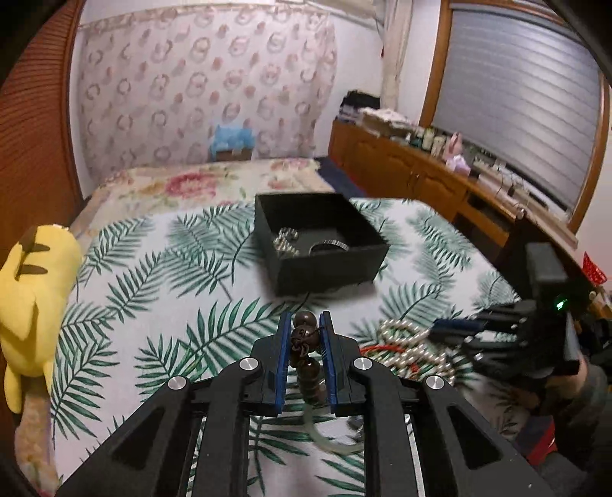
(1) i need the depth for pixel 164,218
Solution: About 0.318 metres from the camera.
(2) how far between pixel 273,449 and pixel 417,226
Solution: The distance is about 0.423 metres.
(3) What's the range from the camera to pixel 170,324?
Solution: 0.197 metres, roughly.
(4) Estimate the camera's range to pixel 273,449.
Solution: It's roughly 0.132 metres from the lens.
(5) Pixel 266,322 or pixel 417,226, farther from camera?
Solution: Pixel 417,226, I'd say.
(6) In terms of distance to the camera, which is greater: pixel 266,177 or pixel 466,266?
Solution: Pixel 266,177 is further away.
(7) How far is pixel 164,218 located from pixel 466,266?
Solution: It comes to 0.514 metres.
